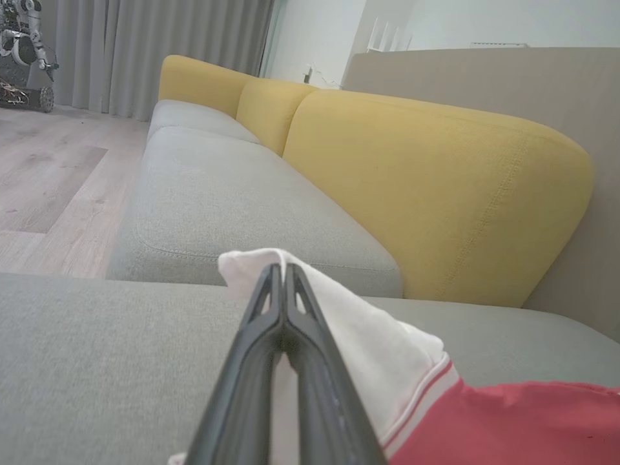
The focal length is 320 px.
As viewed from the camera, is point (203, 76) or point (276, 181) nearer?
point (276, 181)

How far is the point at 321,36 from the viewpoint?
2059mm

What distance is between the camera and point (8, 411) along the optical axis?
0.532ft

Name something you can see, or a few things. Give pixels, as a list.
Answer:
- white cloth (377, 349)

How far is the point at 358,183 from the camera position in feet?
3.123

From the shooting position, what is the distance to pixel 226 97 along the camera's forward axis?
2.506m

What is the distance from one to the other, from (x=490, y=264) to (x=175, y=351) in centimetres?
63.5

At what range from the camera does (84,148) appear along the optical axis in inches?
71.72

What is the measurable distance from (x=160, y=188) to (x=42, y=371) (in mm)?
498

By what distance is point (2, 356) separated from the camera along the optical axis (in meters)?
0.192

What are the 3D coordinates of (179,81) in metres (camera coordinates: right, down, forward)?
(-1.026, -1.189, 2.427)

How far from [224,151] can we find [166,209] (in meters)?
0.565

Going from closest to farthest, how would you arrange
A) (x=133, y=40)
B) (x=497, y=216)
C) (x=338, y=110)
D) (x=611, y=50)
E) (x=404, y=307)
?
(x=404, y=307) → (x=497, y=216) → (x=611, y=50) → (x=338, y=110) → (x=133, y=40)

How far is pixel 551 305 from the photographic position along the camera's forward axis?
0.765 metres

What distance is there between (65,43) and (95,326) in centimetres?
356.5

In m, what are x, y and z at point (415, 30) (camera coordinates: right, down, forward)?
(0.544, -1.047, 1.705)

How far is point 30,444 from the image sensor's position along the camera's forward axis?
151 millimetres

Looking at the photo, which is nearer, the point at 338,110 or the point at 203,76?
the point at 338,110
